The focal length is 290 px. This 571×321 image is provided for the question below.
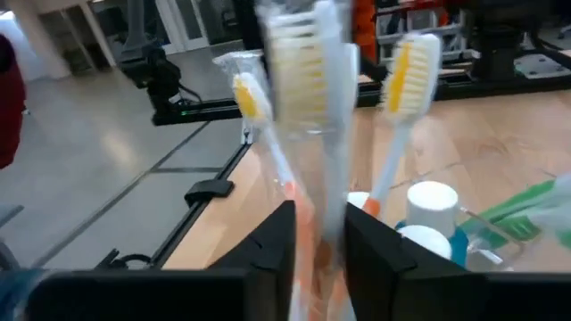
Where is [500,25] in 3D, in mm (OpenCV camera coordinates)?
(294, -188, 390)

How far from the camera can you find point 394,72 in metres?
0.104

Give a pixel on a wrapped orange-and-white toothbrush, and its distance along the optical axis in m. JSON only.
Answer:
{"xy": [319, 187], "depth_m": 0.095}

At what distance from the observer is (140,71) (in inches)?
21.35

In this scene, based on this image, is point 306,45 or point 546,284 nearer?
point 546,284

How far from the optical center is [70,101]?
468.2 cm

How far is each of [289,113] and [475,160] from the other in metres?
0.295

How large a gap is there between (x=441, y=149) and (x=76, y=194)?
2.567m

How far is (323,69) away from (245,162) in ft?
1.097

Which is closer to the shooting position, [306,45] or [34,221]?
[306,45]

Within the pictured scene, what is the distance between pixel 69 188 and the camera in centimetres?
227.7

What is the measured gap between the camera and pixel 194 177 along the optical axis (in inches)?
80.33

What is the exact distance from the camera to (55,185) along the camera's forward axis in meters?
2.399

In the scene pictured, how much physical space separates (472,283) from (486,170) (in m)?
0.305

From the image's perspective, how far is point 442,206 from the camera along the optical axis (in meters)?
0.130

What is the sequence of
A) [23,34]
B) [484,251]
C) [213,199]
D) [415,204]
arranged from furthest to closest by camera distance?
[23,34]
[213,199]
[484,251]
[415,204]

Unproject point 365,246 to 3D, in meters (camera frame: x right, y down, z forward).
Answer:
(0.020, 0.021, 0.071)

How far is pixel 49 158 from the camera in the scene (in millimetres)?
2983
